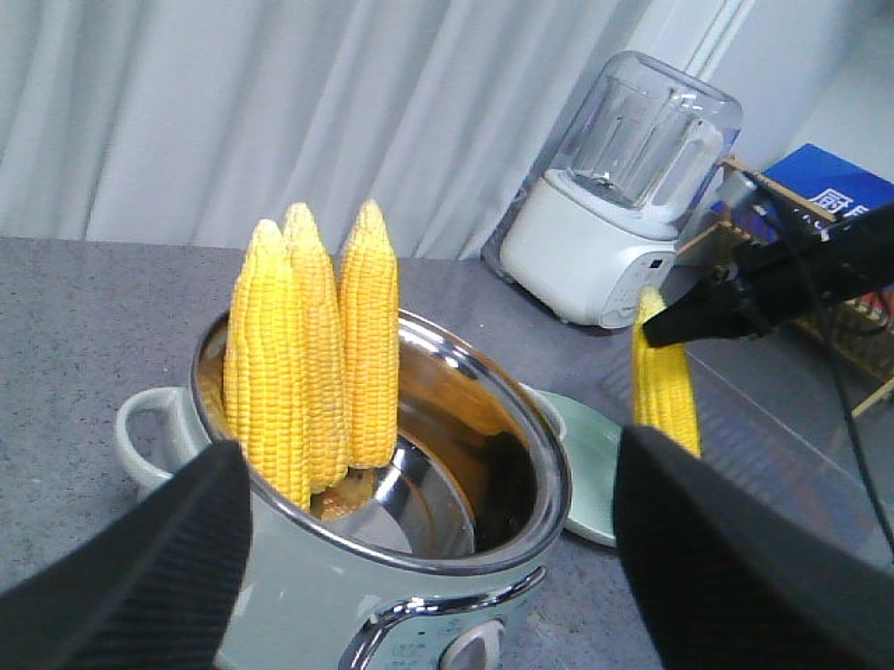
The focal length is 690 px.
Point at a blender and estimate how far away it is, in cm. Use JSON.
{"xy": [591, 237], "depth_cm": 94.2}
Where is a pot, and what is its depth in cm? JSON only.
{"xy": [411, 566], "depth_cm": 32.2}
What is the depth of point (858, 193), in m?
1.363
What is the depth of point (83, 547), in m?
0.081
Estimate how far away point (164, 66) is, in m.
0.619
